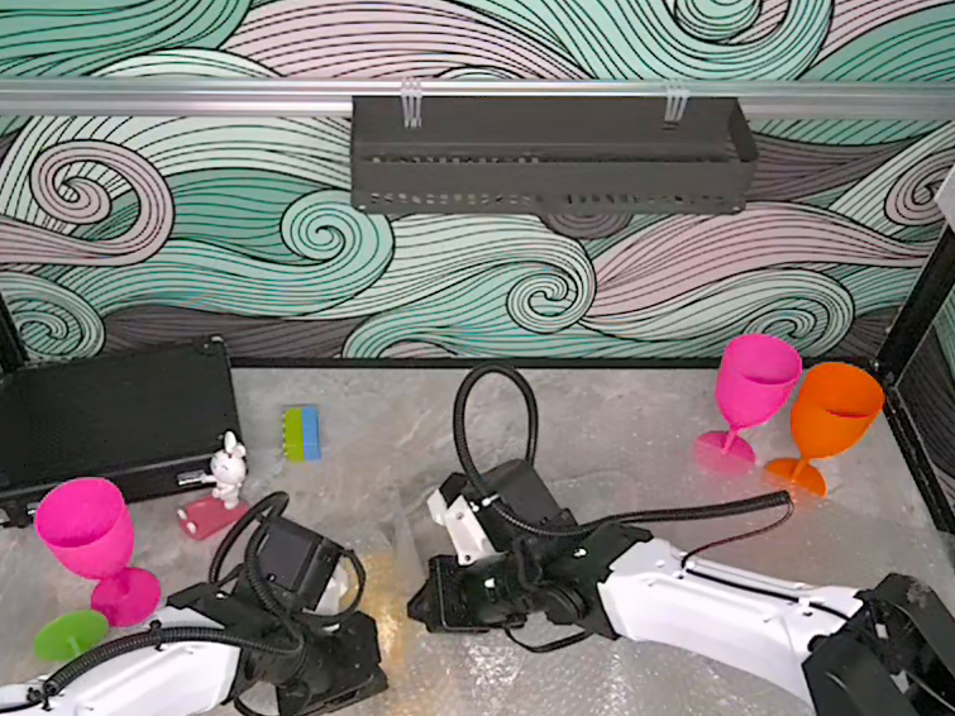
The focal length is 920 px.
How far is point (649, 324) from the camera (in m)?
1.23
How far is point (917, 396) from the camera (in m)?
1.23
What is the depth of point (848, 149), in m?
1.03
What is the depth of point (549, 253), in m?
1.17
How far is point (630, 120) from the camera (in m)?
0.97
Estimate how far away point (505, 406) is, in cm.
119.8
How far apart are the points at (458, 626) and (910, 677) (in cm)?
36.1
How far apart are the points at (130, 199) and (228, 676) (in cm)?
67.8
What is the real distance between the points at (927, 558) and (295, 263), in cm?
82.2
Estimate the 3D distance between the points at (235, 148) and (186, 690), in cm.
67.3
